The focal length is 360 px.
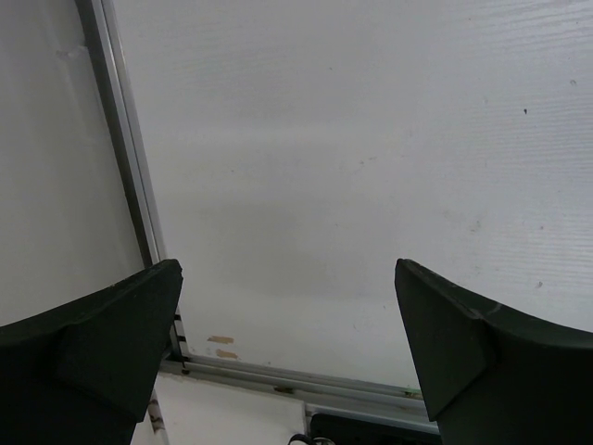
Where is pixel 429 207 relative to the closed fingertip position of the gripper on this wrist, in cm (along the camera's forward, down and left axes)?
(11.9, -3.1, -10.2)

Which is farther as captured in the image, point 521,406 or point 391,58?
point 391,58

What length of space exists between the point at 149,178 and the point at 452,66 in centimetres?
27.4

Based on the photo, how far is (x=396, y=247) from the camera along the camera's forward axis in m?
0.287

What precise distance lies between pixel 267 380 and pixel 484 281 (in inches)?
9.37

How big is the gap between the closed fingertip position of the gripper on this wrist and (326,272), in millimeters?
168

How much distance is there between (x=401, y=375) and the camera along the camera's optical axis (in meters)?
0.326

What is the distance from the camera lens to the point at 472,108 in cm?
23.8

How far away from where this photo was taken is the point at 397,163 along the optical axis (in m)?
0.265

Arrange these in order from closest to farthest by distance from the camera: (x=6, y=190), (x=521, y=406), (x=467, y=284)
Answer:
(x=521, y=406) → (x=467, y=284) → (x=6, y=190)

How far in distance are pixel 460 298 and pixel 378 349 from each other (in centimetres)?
24.3

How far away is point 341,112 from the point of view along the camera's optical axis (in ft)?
0.869

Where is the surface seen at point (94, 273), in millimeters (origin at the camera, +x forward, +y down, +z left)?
(390, 50, 222)

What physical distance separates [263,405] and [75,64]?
1.304 ft

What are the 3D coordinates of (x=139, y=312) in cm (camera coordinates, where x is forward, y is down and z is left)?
(11.3, 2.7, 5.0)

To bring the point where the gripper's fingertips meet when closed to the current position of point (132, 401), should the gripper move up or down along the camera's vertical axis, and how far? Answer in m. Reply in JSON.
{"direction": "down", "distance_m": 0.036}

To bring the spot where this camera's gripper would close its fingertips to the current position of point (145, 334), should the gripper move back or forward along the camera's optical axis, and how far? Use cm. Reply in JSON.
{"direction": "back", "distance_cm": 3.2}

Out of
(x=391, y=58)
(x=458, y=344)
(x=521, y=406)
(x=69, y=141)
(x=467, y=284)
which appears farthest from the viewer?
(x=69, y=141)

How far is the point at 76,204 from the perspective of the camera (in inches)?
14.40

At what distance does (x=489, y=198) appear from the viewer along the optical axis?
0.254 meters

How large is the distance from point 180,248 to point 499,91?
11.69 inches

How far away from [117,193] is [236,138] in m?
0.191

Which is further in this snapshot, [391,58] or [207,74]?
[207,74]

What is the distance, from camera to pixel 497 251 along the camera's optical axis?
264 millimetres

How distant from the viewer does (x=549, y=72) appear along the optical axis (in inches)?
8.62

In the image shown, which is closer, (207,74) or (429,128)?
(429,128)

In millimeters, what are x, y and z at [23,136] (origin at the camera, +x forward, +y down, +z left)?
(315, -80, 242)
